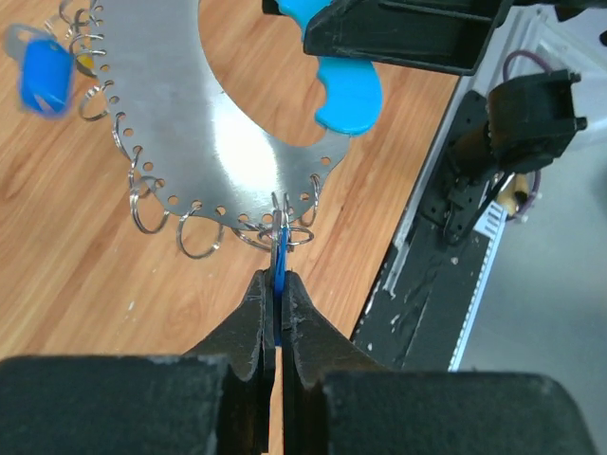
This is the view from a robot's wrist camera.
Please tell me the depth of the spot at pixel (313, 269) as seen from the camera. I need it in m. 0.440
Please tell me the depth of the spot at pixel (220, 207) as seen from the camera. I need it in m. 0.164
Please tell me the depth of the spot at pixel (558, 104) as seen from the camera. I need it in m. 0.393
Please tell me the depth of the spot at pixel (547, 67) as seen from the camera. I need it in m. 0.627
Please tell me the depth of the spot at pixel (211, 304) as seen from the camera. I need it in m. 0.397
